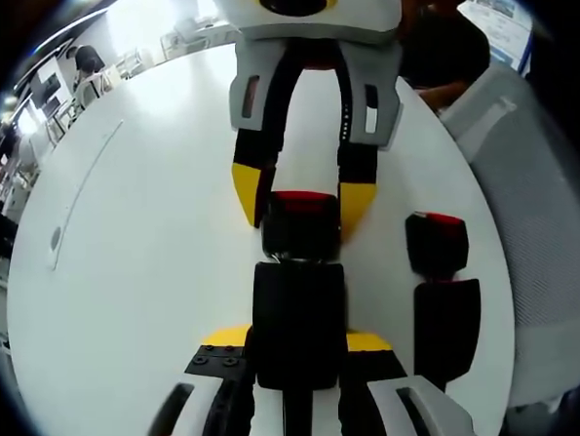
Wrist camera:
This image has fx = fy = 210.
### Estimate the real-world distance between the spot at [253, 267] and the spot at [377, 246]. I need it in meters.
The distance is about 0.093m.

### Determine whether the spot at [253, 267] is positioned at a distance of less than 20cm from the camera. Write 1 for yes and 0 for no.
1

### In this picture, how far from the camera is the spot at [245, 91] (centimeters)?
The spot at [245, 91] sits about 10.7cm away.

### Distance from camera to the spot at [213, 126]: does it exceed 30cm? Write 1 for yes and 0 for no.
0

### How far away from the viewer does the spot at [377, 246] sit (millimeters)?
Looks like 146mm.

